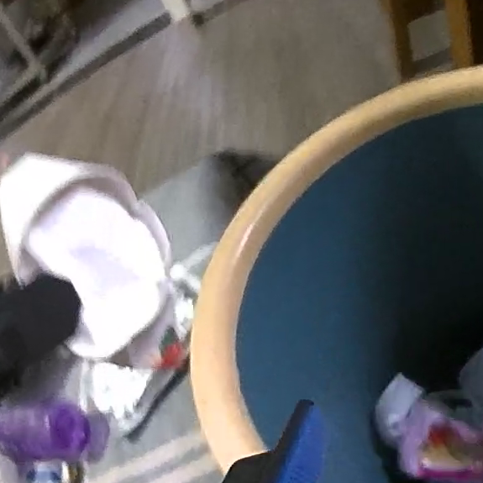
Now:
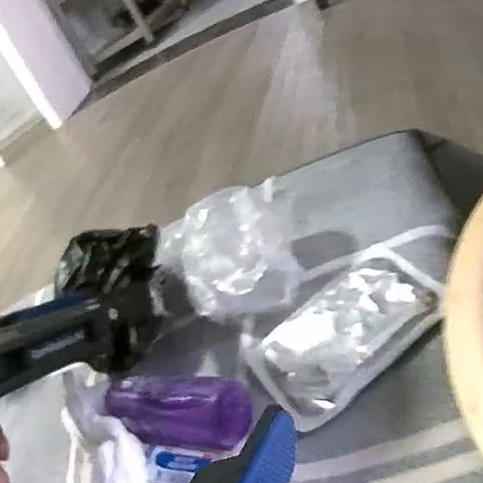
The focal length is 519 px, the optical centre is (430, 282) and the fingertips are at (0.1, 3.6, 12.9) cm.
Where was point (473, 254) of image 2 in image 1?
[213, 282]
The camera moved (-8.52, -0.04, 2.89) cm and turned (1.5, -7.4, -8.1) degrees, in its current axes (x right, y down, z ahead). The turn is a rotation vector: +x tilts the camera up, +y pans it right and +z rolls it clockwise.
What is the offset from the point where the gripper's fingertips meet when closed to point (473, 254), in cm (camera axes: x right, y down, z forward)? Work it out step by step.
In image 1: (213, 282)
Lens distortion: large, but it mostly cancels out here
Corrected for the turn = (213, 282) rotated by (-1.5, 7.4, 8.1) degrees = (289, 271)
Shift in x = 289 - 473 = -184 px
Pixels from centre = 289 - 430 = -141 px
Depth = (focal length × move right - pixels from centre × move ahead) / shift = (519 × (-8.52) - (-141) × 2.89) / (-184) = (-4421.88 - (-407.49)) / (-184) = -4014.39 / (-184) = 21.8 cm
Right of the camera = (x - centre x) × depth / focal length = (473 - 430) × 21.8 / 519 = 1.8 cm
Down from the camera = (y - centre y) × depth / focal length = (254 - 282) × 21.8 / 519 = -1.2 cm
Offset = (right, down, depth) - fingertips = (1.8, -1.2, 21.8) - (0.1, 3.6, 12.9) = (1.7, -4.8, 8.9) cm
Would the fingertips close on that exact spot? no
